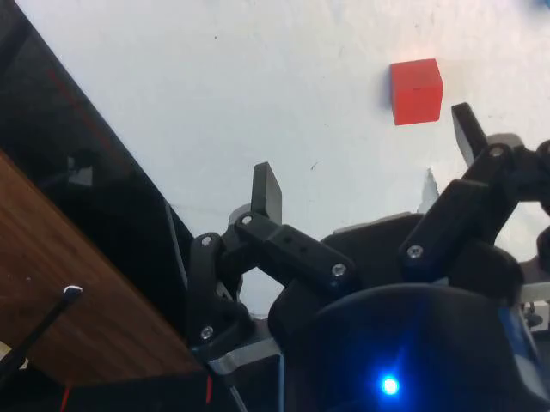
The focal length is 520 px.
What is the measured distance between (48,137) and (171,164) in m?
1.089

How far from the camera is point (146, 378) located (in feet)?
4.218

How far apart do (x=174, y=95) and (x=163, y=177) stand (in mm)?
142

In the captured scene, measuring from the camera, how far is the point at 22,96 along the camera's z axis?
4.845ft

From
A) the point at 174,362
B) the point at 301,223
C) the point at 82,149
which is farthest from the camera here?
the point at 82,149

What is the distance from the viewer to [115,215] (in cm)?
183.7

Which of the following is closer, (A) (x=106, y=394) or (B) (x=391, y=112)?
(B) (x=391, y=112)

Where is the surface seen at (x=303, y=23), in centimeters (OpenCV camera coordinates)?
(2.8, -20.2, 55.2)

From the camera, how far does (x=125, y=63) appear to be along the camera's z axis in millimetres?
593

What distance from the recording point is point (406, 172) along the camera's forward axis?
713 millimetres

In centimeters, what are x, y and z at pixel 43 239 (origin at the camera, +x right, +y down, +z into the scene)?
(-39.7, 4.2, 89.6)

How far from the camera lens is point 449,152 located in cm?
68.5

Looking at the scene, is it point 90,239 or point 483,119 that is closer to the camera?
point 483,119

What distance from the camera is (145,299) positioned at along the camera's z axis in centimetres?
104.5

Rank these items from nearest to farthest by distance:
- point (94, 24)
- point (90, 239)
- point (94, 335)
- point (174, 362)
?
point (94, 24) → point (90, 239) → point (94, 335) → point (174, 362)

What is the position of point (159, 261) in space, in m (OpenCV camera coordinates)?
(-0.392, 0.154, 1.745)

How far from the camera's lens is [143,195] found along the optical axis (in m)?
1.767

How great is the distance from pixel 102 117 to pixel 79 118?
38.91 inches

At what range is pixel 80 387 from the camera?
133.7 cm

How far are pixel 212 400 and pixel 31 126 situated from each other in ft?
3.221

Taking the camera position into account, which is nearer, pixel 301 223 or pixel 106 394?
pixel 301 223

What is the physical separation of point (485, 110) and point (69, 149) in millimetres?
1385

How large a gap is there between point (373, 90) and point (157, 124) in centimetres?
26.8
